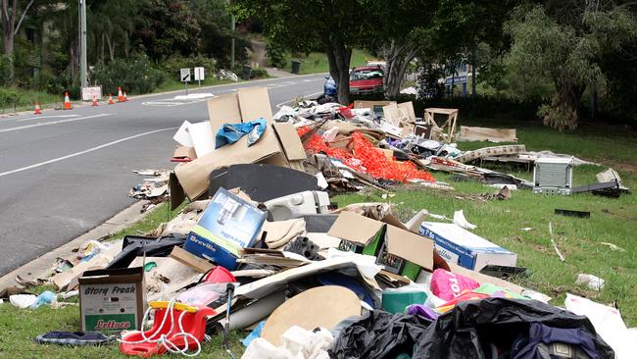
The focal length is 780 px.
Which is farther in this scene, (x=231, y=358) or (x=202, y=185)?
(x=202, y=185)

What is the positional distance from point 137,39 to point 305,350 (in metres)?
53.2

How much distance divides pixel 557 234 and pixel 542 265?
2.02m

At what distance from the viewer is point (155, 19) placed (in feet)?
185

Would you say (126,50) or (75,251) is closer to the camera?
(75,251)

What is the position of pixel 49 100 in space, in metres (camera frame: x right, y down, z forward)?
(-12.34, -3.62, 35.94)

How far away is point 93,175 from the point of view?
534 inches

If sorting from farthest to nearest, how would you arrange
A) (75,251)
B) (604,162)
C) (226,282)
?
(604,162), (75,251), (226,282)

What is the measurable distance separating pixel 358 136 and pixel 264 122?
4670mm

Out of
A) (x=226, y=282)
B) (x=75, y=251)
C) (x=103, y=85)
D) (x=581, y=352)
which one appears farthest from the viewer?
(x=103, y=85)

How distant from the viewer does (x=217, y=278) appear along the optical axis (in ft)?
19.4

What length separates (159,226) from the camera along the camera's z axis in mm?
8914

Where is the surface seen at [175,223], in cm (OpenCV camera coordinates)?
(-144, 44, 791)

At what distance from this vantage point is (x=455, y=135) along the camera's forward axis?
69.4 feet

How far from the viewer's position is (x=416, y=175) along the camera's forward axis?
43.9 ft

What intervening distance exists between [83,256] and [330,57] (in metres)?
20.4

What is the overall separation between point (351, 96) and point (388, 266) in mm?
23885

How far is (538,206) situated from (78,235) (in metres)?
6.59

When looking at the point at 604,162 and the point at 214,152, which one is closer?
the point at 214,152

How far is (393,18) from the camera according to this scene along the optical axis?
2452 cm

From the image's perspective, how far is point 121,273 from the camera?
549cm

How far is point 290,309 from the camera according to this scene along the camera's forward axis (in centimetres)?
505

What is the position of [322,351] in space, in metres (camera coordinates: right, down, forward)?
(0.02, 0.96, 4.39)
